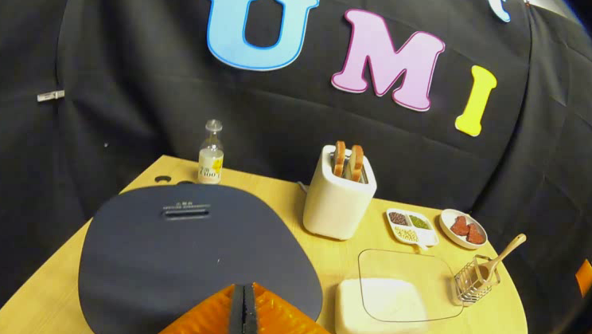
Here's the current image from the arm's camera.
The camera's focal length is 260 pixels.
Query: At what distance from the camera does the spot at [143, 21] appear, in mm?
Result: 537 millimetres
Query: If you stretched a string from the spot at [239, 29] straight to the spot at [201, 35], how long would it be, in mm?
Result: 110 millimetres
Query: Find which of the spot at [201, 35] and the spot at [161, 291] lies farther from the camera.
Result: the spot at [201, 35]
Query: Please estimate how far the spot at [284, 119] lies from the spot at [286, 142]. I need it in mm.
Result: 78 millimetres
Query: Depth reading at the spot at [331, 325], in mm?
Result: 345 millimetres
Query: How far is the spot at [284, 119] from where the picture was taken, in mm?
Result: 741 millimetres
